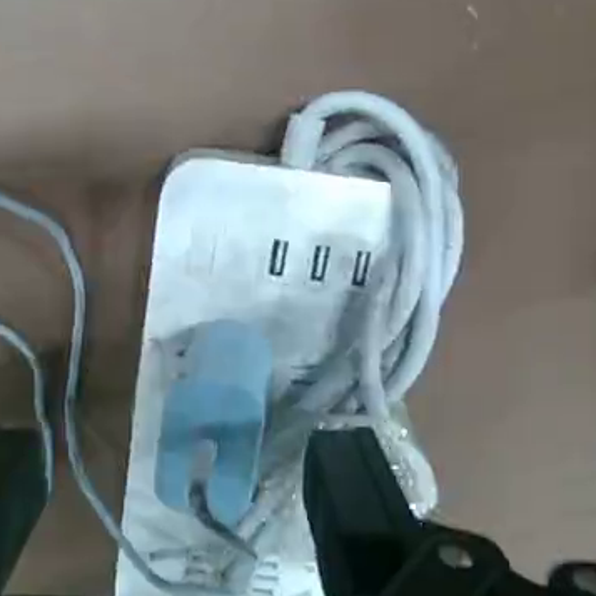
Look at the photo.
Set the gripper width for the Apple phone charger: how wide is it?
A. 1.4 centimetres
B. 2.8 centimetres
B
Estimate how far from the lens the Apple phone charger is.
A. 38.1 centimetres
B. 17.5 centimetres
B
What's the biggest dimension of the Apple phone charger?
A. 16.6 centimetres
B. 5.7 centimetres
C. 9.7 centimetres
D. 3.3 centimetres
B
